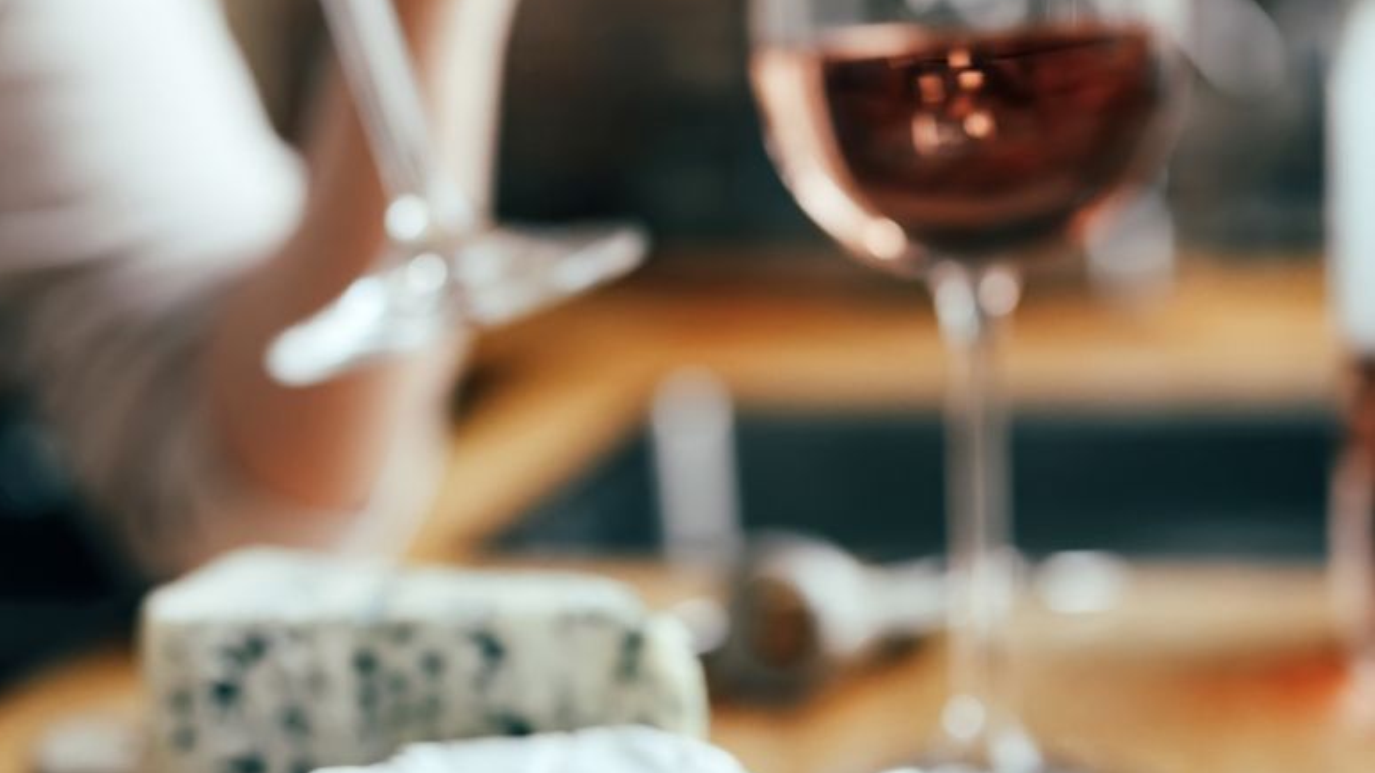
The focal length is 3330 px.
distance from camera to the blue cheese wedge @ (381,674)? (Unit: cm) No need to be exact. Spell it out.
fifty-nine centimetres

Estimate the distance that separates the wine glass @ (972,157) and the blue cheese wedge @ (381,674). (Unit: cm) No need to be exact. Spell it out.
fourteen centimetres

